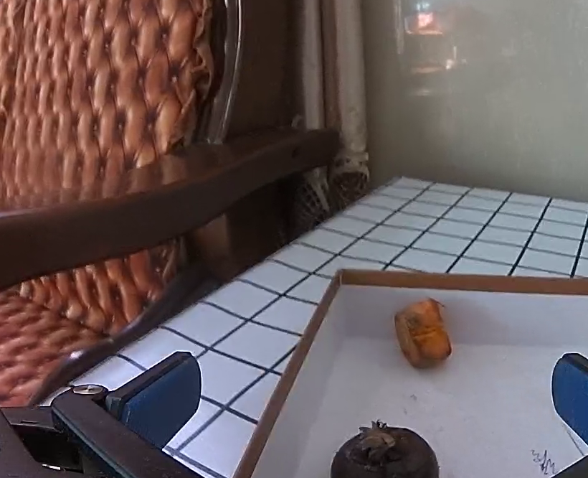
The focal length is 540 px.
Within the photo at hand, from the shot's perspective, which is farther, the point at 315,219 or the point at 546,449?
the point at 315,219

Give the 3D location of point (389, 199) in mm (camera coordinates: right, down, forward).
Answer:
(103, -43, 575)

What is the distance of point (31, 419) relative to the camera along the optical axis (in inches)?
3.54

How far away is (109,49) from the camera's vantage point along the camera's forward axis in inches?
24.93

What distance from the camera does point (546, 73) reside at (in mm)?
542

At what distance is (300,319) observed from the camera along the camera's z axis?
1.159ft

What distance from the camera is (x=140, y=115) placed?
0.597 m

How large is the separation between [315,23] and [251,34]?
0.350ft

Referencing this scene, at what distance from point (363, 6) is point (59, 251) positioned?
0.491 metres

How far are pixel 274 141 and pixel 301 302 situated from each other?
0.726ft

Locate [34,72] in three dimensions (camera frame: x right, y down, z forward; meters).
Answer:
(-0.422, -0.258, 0.760)

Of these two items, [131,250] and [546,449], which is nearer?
[546,449]

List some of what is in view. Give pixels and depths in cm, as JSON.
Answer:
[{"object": "dark fruit", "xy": [383, 464], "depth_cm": 19.1}]

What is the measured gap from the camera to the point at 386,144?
27.05 inches

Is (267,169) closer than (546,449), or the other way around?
(546,449)

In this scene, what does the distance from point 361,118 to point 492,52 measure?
0.185 m

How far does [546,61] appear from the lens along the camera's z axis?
536mm

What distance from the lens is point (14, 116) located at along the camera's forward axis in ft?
2.637
